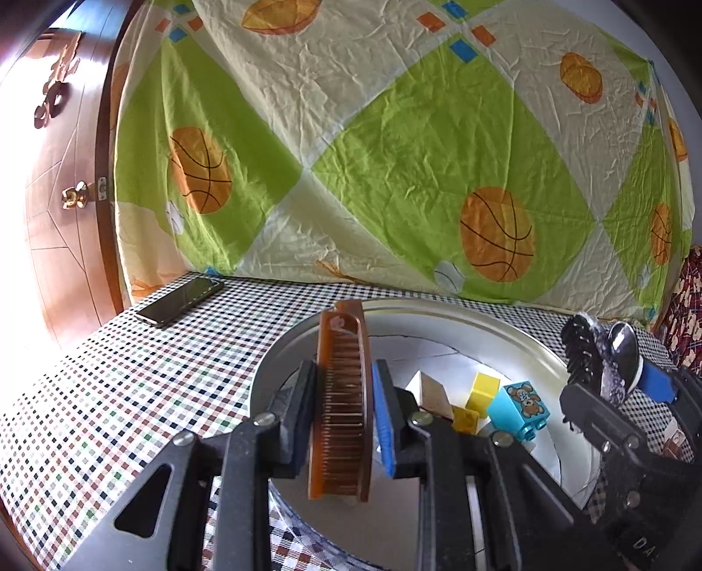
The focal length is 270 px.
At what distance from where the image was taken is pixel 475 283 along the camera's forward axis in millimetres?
437

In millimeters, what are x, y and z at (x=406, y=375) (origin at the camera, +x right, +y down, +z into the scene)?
(65, 78, 264)

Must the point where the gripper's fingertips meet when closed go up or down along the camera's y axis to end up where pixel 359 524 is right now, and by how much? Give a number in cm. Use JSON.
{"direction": "down", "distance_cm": 10.5}

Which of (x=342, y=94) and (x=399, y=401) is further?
(x=342, y=94)

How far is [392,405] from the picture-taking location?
0.084 meters

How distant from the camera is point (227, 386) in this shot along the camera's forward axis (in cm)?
23.9

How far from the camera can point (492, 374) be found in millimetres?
263

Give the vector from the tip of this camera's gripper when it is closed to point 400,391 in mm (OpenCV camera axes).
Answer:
(22, -1, -36)

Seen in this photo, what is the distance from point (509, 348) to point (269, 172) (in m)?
0.423

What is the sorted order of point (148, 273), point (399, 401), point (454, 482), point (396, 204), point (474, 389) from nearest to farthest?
point (454, 482) → point (399, 401) → point (474, 389) → point (396, 204) → point (148, 273)

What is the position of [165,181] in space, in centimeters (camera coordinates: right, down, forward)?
(-33.9, -22.6, 39.2)

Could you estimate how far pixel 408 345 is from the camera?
0.300m

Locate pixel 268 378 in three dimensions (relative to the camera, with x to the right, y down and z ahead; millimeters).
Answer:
(-57, 60, 195)

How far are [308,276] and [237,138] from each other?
0.909 ft

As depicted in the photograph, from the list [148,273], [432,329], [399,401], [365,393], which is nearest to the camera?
[399,401]

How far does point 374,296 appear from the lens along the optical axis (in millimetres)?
450

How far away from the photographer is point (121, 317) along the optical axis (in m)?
0.322

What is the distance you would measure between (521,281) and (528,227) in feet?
0.334

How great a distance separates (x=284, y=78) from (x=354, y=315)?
0.402 meters

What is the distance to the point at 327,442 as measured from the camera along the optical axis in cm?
9.6

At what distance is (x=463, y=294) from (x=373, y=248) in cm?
18.9

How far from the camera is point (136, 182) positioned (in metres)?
0.387

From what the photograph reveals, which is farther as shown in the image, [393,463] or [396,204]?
[396,204]

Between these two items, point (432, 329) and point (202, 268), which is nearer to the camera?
point (432, 329)

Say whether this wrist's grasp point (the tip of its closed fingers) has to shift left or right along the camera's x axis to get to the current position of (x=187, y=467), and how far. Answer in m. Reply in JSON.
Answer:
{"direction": "left", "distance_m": 0.041}

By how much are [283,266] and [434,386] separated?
1.134ft

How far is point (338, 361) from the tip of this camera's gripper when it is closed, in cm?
1.3
